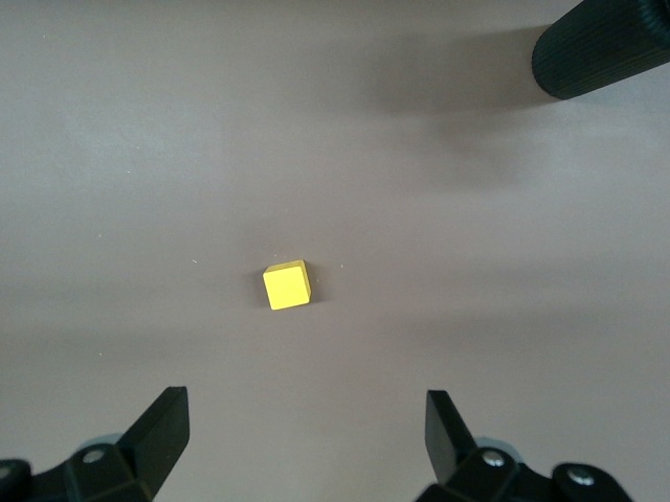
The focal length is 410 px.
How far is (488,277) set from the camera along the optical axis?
1.835ft

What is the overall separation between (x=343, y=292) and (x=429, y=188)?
0.596 feet

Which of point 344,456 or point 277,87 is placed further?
point 344,456

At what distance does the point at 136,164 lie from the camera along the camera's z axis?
1.741ft

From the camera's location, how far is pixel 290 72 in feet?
1.687

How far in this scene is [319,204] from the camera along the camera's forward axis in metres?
0.541

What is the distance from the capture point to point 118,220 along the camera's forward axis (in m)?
0.542

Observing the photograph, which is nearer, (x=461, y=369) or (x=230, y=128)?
(x=230, y=128)

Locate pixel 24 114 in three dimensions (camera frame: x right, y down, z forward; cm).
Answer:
(-40.5, -17.9, 51.9)

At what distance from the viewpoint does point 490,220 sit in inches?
21.52

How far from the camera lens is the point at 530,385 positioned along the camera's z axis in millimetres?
586

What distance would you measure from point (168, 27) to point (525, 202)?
514 mm

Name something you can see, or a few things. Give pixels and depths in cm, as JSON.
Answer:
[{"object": "block", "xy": [287, 287], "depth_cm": 50.7}]

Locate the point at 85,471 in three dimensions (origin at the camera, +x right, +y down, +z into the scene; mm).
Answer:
(-63, 55, 100)

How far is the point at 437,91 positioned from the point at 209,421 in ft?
1.834

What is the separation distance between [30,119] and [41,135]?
0.022 m

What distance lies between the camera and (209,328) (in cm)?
56.8
